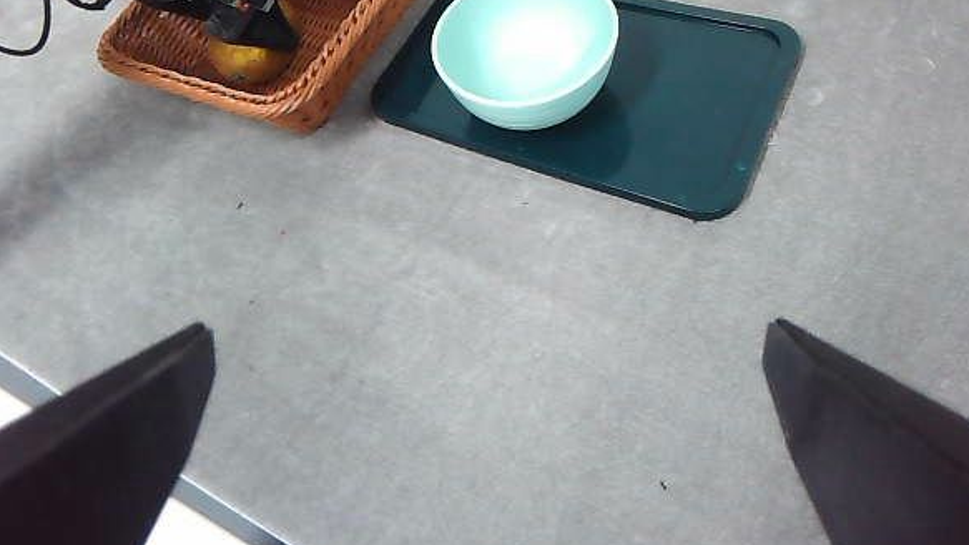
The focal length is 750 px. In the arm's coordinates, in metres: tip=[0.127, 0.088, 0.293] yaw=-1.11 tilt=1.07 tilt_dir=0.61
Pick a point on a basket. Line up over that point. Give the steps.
Basket: pixel (343, 52)
Spot straight below the gripper: below the image
Gap right in the image ≈ -0.151 m
Gap up in the image ≈ 0.316 m
Image right, in the arm's axes = (cos(yaw), sin(yaw)) = (cos(-1.11), sin(-1.11)) = (0.445, -0.896)
Image up, in the arm's axes = (-sin(yaw), cos(yaw)) = (0.896, 0.445)
Move = gap right × image right + gap up × image up = -0.151 × (0.445, -0.896) + 0.316 × (0.896, 0.445) = (0.216, 0.276) m
New position = tip + move = (0.127, 0.088) + (0.216, 0.276) = (0.343, 0.364) m
Distance to move = √(0.216² + 0.276²) = 0.350 m
Lined up to begin with (within 0.02 m)? 0.350 ≥ 0.02, so no
